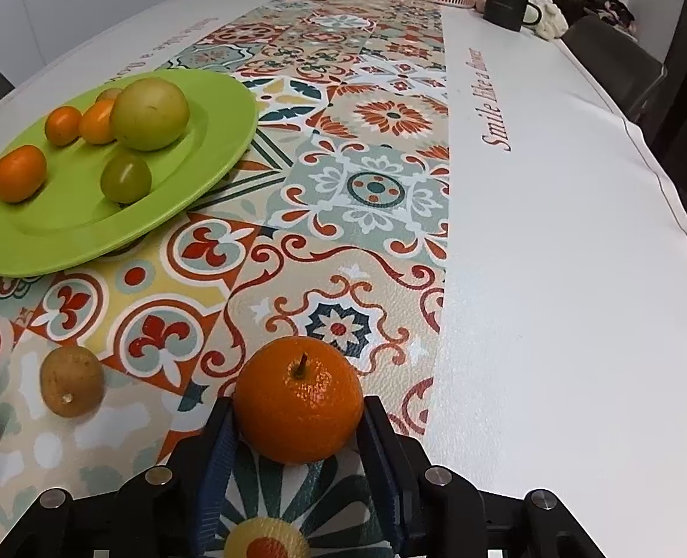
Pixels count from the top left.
In camera coordinates, the spot at pixel 522,122 has a depth of 287 mm.
Depth-wise, the spot at pixel 570,373 exceeds the spot at pixel 364,508 by 38 mm.
Of the spot at pixel 428,72 and the spot at pixel 148,364, the camera is closer to the spot at pixel 148,364.
The spot at pixel 139,466 sits 108 mm from the camera.
The depth of the spot at pixel 149,459 is 110 mm.
The spot at pixel 148,364 and the spot at pixel 364,508 are 101 mm apart.
